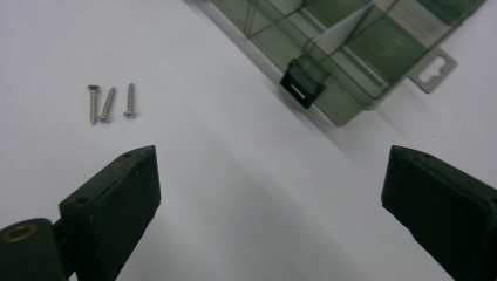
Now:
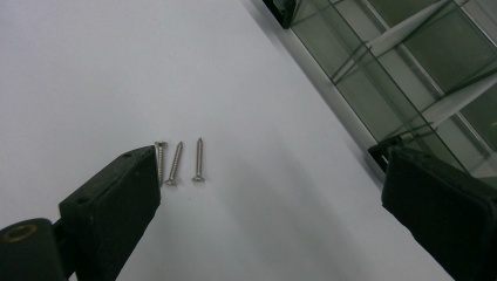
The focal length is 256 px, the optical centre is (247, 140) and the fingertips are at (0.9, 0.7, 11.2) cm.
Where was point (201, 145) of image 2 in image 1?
[132, 88]
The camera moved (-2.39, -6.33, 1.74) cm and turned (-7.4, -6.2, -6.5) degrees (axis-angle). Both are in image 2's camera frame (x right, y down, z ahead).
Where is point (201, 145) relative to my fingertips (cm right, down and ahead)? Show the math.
In image 1: (132, 88)
Lens distortion: small
Without the rotation = (132, 88) rotated by (7.4, 6.2, 6.5) degrees = (169, 44)
Parallax in y = 44 - 145 = -101 px
Pixels from centre = 44 - 140 = -96 px
Depth = (focal length × move down - pixels from centre × move ahead) / parallax = (256 × (-6.33) - (-96) × 1.74) / (-101) = (-1620.48 - (-167.04)) / (-101) = -1453.44 / (-101) = 14.4 cm
Right of the camera = (x - centre x) × depth / focal length = (201 - 247) × 14.4 / 256 = -2.6 cm
Down from the camera = (y - centre y) × depth / focal length = (145 - 140) × 14.4 / 256 = 0.3 cm
Offset = (right, down, depth) - fingertips = (-2.6, 0.3, 14.4) - (0.9, 0.7, 11.2) = (-3.5, -0.4, 3.2) cm
Would the fingertips close on that exact spot? no
